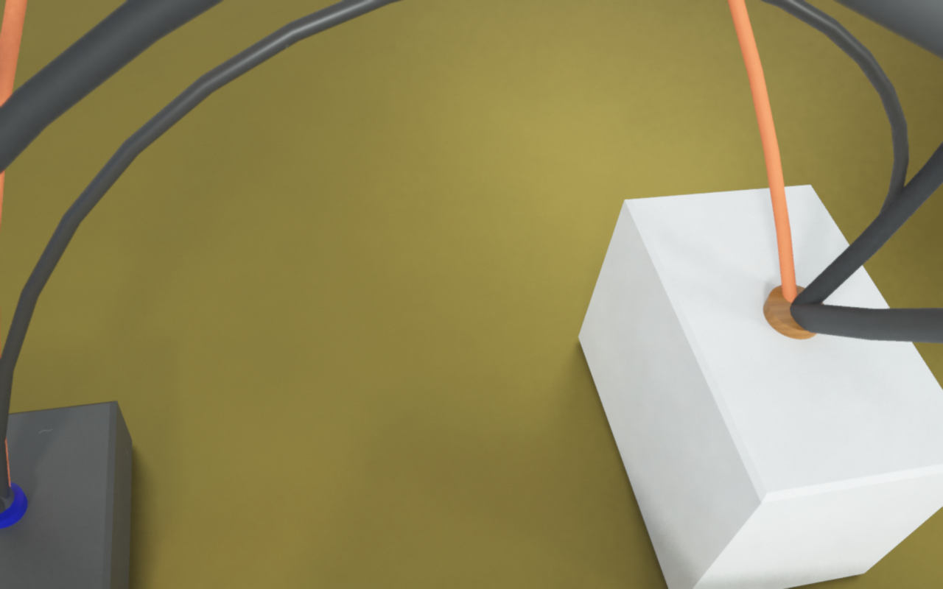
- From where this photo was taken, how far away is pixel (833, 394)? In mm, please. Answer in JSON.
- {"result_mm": 285}
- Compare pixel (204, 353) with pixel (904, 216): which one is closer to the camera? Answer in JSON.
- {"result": "pixel (904, 216)"}
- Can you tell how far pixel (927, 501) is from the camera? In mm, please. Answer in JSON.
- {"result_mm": 292}
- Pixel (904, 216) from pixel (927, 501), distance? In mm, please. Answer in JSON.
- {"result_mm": 98}
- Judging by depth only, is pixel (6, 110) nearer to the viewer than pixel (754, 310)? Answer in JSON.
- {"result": true}
